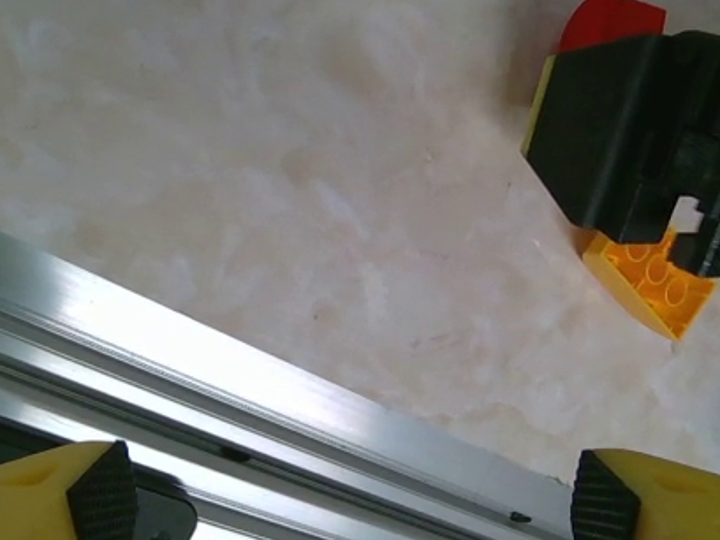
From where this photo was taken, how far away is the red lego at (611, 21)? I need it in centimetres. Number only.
24.2

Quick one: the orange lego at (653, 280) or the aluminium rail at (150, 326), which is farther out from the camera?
orange lego

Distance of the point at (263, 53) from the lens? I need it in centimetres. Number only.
21.6

